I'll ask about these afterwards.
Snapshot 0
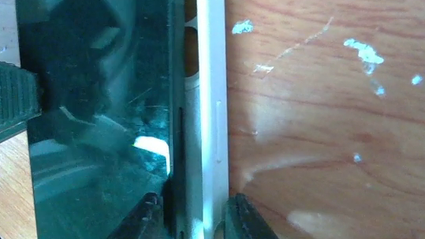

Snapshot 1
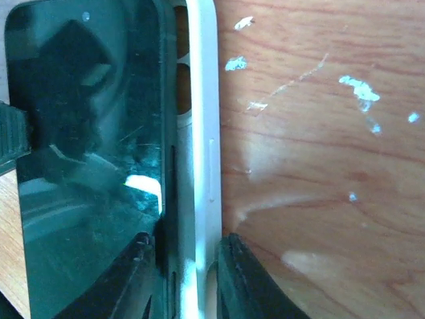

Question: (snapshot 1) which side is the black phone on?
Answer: left

